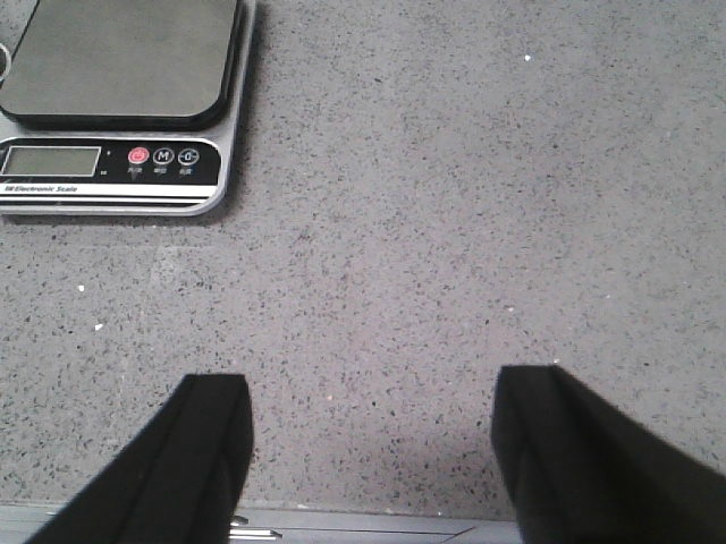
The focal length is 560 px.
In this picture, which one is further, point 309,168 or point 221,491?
point 309,168

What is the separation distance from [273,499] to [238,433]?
0.182 m

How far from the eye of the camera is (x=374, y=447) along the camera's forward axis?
26.9cm

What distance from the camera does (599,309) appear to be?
0.303 metres

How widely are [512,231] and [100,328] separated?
235 millimetres

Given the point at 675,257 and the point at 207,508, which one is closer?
the point at 207,508

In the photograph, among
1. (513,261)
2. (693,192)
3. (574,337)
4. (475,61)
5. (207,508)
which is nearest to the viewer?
(207,508)

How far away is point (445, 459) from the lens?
0.266 meters

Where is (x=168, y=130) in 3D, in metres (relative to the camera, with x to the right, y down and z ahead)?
(-0.114, -0.077, 0.336)

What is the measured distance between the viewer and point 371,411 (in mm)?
277

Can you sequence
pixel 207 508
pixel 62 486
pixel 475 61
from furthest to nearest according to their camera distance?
pixel 475 61 > pixel 62 486 > pixel 207 508

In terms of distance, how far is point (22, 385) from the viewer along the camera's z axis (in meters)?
0.285

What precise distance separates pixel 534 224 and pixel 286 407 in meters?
0.176

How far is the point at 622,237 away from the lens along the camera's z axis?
32.6 cm

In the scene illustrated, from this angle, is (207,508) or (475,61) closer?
(207,508)

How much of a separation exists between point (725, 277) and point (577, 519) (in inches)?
11.67

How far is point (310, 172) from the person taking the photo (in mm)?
350

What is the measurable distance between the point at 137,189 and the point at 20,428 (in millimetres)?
136

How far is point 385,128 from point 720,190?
8.21 inches

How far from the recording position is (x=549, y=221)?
33.1 cm

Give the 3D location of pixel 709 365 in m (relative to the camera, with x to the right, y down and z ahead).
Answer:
(0.179, 0.054, 0.288)

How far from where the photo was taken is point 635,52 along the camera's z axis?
401 mm

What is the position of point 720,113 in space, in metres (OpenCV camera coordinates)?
(0.239, -0.096, 0.372)
